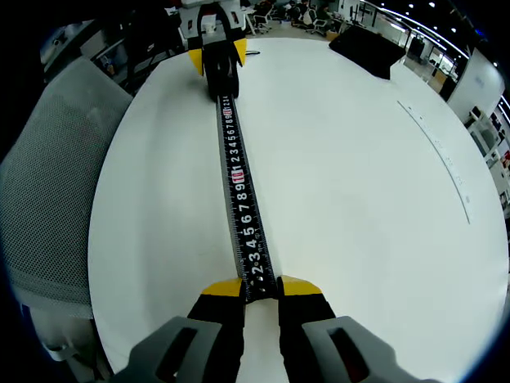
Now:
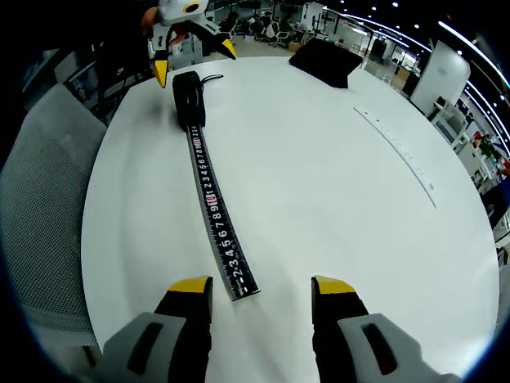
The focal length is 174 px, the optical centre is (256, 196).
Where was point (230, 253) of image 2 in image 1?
[252, 244]
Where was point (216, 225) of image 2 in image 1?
[240, 208]
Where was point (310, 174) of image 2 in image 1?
[353, 162]
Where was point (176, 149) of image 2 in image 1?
[204, 121]
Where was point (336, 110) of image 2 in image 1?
[379, 99]
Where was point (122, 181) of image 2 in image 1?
[140, 151]
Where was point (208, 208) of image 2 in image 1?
[232, 186]
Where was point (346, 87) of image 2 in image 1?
[388, 78]
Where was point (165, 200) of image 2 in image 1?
[184, 174]
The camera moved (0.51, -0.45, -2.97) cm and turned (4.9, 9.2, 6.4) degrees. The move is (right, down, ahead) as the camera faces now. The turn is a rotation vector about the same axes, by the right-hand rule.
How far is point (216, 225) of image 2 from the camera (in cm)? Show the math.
Match in image 1: (240, 208)
Lens distortion: small
With the camera's turn undone = (240, 208) rotated by (-4.9, -9.2, -6.4) degrees = (213, 227)
Parallax in x = 213 - 216 = -3 px, too small to triangulate
Depth ≈ 16.3 cm
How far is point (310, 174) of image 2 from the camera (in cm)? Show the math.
Match in image 1: (353, 162)
Lens distortion: too large to triangulate
Depth ≈ 21.8 cm
